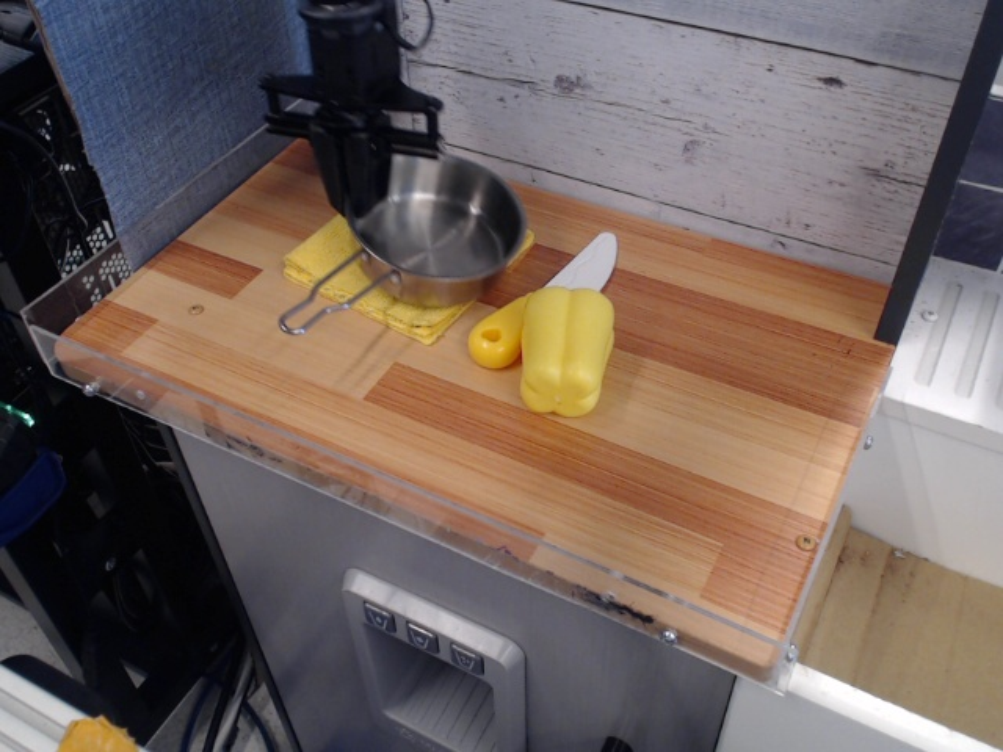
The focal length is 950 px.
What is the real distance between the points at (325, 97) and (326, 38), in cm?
3.1
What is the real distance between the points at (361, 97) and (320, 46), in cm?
3.0
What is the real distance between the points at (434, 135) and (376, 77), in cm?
4.1
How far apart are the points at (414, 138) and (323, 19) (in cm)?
7.2
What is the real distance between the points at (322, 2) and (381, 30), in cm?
3.7
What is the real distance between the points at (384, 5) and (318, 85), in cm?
5.1
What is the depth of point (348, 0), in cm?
44.4
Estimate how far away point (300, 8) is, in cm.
44.7
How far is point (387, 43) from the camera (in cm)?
48.3
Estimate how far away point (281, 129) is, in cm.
50.6
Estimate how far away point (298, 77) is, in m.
0.499
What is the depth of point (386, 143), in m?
0.489
